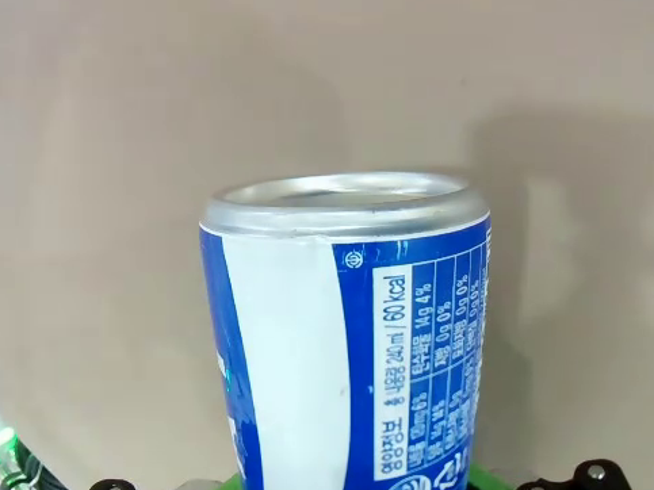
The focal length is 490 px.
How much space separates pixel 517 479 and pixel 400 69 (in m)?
0.141

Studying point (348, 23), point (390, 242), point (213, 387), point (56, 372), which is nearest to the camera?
point (390, 242)

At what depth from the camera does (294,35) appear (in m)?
0.154

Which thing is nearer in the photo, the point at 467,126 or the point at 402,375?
the point at 402,375

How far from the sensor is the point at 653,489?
13.1cm

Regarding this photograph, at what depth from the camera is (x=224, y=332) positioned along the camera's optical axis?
85 mm

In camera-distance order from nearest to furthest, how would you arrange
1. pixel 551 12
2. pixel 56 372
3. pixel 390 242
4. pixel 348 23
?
1. pixel 390 242
2. pixel 551 12
3. pixel 348 23
4. pixel 56 372

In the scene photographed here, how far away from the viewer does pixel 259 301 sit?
0.253 feet

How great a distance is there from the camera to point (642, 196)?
0.121m

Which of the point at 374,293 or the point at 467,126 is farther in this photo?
the point at 467,126

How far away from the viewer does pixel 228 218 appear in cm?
7.9

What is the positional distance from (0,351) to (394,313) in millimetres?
294

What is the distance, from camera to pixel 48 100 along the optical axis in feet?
0.675

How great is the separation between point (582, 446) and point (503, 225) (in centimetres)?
7.8

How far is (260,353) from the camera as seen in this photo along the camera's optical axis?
79 millimetres

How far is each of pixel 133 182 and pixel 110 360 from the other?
0.288 ft

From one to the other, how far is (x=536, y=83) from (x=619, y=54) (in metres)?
0.026

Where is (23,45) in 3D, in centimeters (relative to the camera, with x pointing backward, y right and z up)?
(-20.8, -15.3, 10.4)

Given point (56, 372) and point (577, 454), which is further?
point (56, 372)

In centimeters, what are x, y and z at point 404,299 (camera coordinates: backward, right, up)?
(-7.4, 1.1, -0.8)

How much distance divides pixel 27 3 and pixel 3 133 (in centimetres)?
7.0

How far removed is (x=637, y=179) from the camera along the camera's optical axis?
0.397 ft

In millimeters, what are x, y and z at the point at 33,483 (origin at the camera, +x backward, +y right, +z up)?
(-448, -333, -260)
